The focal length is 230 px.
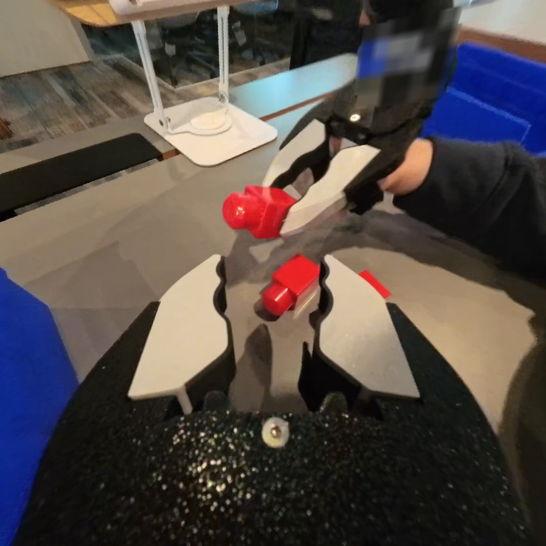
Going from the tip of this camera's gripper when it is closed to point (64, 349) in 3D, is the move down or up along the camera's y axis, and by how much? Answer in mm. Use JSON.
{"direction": "down", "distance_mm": 74}

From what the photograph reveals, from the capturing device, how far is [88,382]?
0.206 ft

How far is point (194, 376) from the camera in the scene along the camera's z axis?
6.5 centimetres

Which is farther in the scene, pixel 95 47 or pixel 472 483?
pixel 95 47

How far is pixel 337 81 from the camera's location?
22.47 inches

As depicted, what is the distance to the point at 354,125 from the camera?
18.0 centimetres

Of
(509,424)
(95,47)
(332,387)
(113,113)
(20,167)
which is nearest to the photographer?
(332,387)

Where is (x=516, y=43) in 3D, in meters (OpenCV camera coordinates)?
(0.499, -0.470, 0.468)

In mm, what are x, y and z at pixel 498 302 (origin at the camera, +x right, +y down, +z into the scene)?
(233, 30, 236)

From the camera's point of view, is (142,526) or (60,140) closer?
(142,526)

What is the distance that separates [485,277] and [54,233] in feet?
1.638

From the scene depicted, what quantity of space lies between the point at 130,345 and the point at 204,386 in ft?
0.093

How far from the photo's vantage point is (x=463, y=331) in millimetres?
217

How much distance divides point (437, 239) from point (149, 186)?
391 mm

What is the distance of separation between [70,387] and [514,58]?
702 millimetres

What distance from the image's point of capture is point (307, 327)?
0.217m

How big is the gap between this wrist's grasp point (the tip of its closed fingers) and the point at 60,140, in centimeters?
48.8

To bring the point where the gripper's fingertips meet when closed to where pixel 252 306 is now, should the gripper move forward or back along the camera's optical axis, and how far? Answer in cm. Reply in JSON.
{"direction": "forward", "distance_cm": 8.3}

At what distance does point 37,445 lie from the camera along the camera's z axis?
0.352 feet

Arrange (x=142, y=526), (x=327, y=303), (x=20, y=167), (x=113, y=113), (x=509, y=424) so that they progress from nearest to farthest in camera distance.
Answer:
(x=142, y=526), (x=327, y=303), (x=509, y=424), (x=20, y=167), (x=113, y=113)

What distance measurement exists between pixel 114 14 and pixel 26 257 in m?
0.279

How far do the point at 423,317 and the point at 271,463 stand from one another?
0.232 m

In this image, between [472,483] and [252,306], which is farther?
[252,306]

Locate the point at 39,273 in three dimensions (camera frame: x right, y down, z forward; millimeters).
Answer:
(-247, 0, 242)

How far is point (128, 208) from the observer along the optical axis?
11.89 inches

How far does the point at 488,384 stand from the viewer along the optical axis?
0.192 meters

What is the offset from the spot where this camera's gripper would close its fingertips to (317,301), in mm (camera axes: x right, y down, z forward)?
(45, 38, 88)
